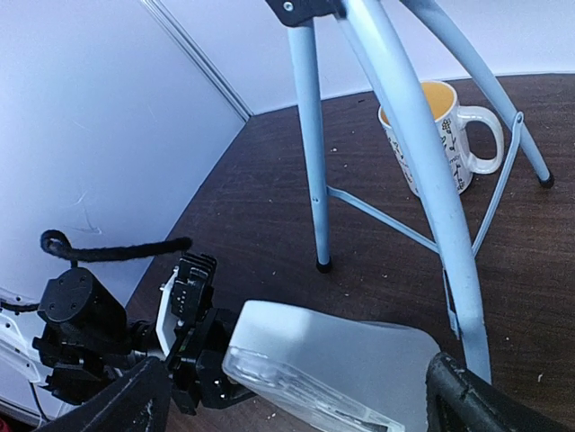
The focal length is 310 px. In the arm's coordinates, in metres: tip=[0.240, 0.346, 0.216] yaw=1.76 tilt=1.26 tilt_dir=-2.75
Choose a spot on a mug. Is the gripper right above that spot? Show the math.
Mug: at (452, 117)
Where the gripper would land: (334, 390)
Gap right in the picture ≈ 0.123 m
Gap up in the picture ≈ 0.218 m
Picture right, in the arm's axes = (cos(yaw), sin(yaw)) = (cos(1.76), sin(1.76)) = (-0.188, 0.982)
Picture up, in the arm's axes = (-sin(yaw), cos(yaw)) = (-0.982, -0.188)
Move = gap right · picture right + gap up · picture up = 0.123 · (-0.188, 0.982) + 0.218 · (-0.982, -0.188) = (-0.237, 0.080) m
Target = tip + move = (0.240, 0.346) + (-0.237, 0.080) = (0.003, 0.426) m
Distance to move = √((-0.237)² + 0.080²) = 0.250 m
Lined up (within 0.02 m)? 0.250 ≥ 0.02, so no
